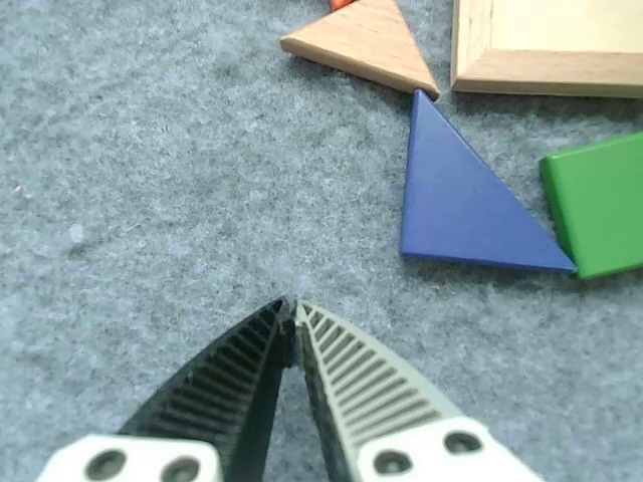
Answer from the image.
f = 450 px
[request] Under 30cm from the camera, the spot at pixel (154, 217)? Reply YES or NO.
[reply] YES
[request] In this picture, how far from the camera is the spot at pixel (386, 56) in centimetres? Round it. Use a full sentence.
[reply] From the viewpoint of this photo, the spot at pixel (386, 56) is 13cm away.
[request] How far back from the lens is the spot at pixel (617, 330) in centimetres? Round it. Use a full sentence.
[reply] The spot at pixel (617, 330) lies at roughly 13cm from the camera.
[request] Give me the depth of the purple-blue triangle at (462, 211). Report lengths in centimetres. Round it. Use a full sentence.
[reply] The z-distance from the camera to the purple-blue triangle at (462, 211) is 12cm.
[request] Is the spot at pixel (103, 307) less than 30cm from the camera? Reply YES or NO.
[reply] YES
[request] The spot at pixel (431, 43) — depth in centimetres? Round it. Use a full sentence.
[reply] The camera's distance to the spot at pixel (431, 43) comes out to 14cm.
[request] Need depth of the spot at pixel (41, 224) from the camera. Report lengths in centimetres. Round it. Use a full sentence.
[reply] The estimated depth of the spot at pixel (41, 224) from the camera is 14cm.
